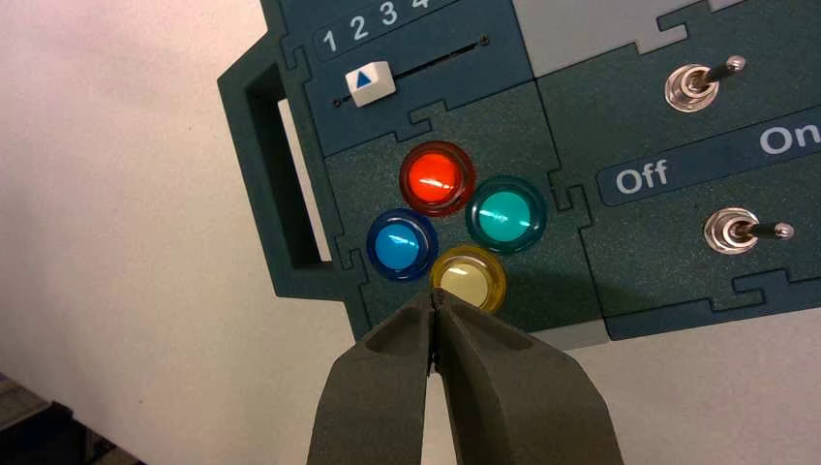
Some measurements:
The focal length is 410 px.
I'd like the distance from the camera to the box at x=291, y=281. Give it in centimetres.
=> approx. 20.2 centimetres
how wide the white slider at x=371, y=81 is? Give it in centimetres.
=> approx. 1.9 centimetres
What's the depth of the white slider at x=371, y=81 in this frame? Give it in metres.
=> approx. 0.168 metres
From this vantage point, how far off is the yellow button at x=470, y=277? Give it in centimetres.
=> approx. 17.0 centimetres
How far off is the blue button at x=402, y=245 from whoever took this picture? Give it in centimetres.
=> approx. 17.7 centimetres
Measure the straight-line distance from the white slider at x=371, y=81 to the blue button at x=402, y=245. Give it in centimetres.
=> approx. 6.9 centimetres
